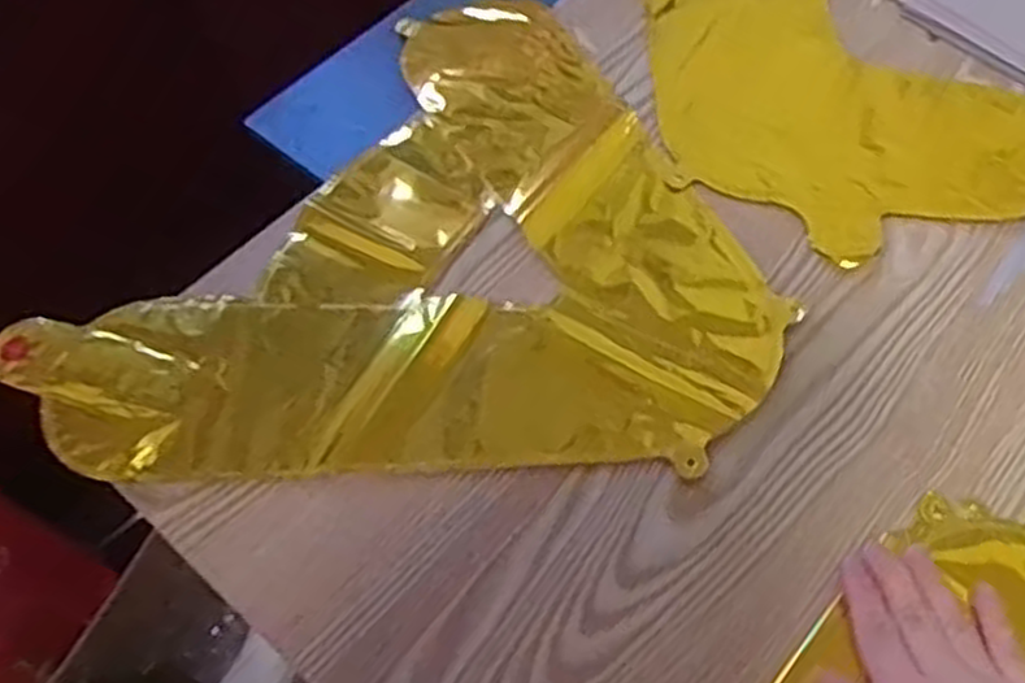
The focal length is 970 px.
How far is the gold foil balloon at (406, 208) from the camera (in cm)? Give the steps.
Edge pixels: (0, 340), (786, 340)
True span: about 43.8 cm
Span in the image = 786 - 0 = 786 px
Depth = focal length * true span / span in the image = 970 * 43.8 / 786 = 54.1 cm
